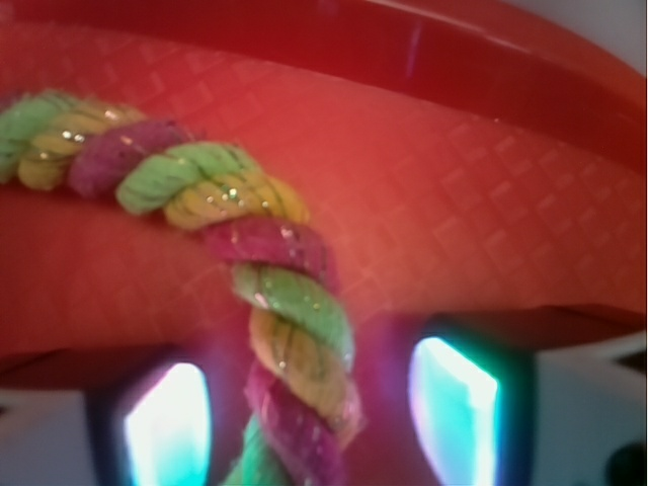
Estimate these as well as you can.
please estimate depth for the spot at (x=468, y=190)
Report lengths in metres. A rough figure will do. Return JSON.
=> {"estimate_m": 0.07}
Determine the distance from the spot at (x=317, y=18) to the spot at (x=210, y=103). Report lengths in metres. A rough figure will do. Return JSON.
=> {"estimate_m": 0.03}
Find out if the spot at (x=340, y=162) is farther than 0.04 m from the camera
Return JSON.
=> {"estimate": true}
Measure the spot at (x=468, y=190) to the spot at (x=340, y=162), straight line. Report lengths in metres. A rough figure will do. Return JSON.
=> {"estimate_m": 0.03}
